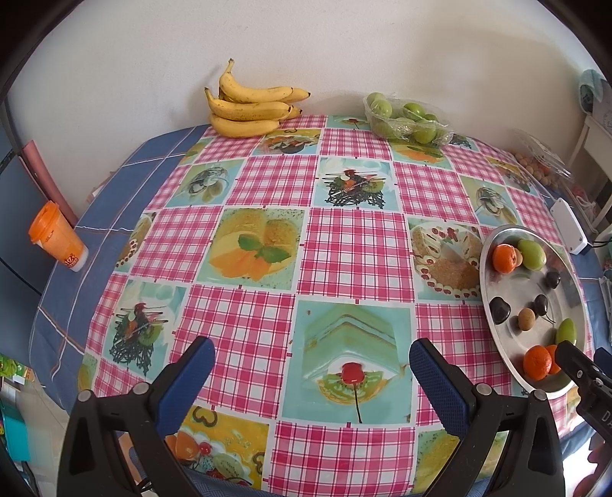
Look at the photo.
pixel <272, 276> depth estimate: 24.6cm.
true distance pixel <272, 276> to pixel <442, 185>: 29.3cm.
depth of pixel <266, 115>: 38.1cm.
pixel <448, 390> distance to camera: 6.6cm.
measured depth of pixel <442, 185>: 31.2cm.
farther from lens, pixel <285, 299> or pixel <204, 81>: Pixel <204, 81>.
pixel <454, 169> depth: 33.2cm.
